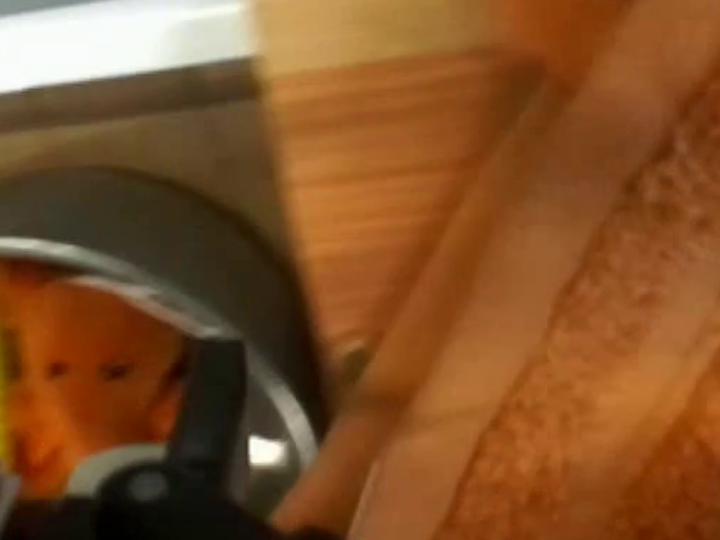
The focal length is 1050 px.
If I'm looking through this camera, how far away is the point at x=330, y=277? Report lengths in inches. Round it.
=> 6 inches
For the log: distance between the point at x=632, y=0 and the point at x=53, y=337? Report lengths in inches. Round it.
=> 7 inches
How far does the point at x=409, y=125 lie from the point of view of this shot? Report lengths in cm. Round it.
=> 15 centimeters
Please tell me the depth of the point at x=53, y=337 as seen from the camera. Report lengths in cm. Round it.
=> 25 centimeters
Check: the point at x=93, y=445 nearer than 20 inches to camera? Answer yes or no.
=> Yes
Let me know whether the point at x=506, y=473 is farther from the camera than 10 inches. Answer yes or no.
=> No
